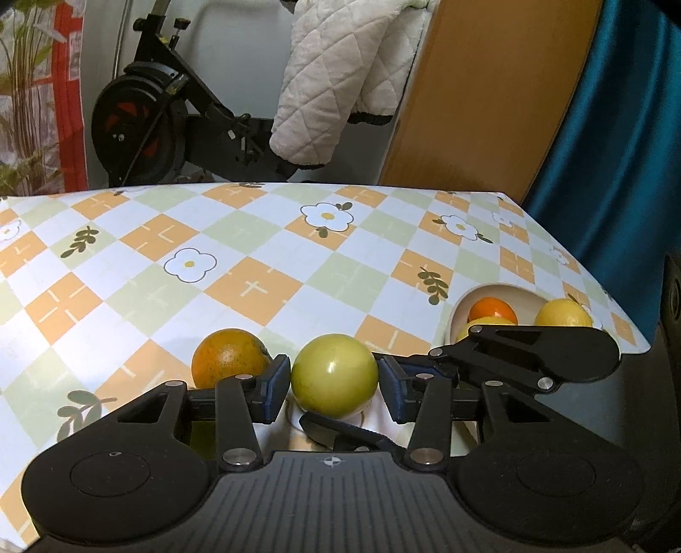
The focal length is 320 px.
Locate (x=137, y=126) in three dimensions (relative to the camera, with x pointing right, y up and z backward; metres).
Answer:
(-0.678, 0.560, -0.842)

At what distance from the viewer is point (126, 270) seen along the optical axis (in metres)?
0.22

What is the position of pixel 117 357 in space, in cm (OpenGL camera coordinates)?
(-13.7, -4.4, -16.5)

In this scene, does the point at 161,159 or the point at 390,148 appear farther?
the point at 161,159

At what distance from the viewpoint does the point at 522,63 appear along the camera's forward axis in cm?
40.3

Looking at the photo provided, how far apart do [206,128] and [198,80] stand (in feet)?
0.56

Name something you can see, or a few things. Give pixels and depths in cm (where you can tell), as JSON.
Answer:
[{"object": "exercise bike", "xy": [162, 127], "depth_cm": 85.8}, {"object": "wooden panel", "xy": [485, 93], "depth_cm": 46.5}, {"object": "orange", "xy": [229, 357], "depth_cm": 14.7}, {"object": "cream plate", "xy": [490, 293]}, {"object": "yellow-green round fruit", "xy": [333, 374], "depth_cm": 14.3}, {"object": "teal curtain", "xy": [617, 127]}]

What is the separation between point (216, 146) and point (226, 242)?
83.5cm

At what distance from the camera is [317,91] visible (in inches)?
23.70

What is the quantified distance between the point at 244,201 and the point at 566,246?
25.73 inches

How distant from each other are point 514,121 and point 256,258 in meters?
0.56

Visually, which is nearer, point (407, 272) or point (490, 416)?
point (490, 416)

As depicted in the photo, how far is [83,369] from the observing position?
0.493 ft

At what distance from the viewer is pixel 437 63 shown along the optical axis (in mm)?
447

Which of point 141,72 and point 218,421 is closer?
point 218,421

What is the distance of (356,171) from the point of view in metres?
1.00

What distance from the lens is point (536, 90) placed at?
1.416 feet

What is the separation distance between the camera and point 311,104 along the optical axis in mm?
621
